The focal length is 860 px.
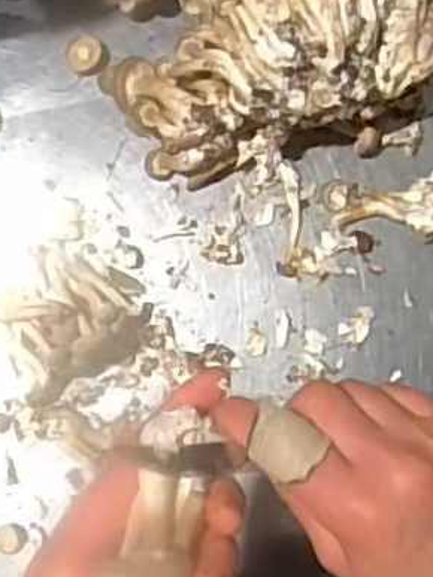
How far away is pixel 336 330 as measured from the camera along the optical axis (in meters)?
0.623

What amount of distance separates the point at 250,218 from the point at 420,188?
0.397 feet

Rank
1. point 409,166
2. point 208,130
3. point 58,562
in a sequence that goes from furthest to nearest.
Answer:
point 409,166
point 208,130
point 58,562

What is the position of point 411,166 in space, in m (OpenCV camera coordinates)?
(0.141, -0.088, 0.641)

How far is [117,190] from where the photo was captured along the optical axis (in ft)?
2.065

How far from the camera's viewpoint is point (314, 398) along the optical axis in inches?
13.82

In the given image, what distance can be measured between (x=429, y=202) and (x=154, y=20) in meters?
0.236

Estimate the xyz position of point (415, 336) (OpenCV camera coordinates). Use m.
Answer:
(0.143, 0.035, 0.627)

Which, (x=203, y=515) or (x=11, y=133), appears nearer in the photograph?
(x=203, y=515)

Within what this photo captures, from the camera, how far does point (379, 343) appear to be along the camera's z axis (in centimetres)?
62.3

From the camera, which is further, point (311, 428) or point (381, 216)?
point (381, 216)

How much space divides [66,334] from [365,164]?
25.1 centimetres

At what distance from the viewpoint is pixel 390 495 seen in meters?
0.320

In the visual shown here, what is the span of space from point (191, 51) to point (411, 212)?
0.189 meters

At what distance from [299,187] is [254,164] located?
0.036 m

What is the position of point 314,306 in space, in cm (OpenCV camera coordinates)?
(7.0, 1.3, 62.5)

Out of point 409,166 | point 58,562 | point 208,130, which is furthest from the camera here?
point 409,166

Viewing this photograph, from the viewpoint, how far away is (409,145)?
0.639 m

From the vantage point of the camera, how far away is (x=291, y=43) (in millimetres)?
556

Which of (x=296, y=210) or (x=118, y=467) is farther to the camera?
(x=296, y=210)

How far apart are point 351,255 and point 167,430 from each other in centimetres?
32.2

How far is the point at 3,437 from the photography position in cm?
60.8

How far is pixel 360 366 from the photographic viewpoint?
2.034ft
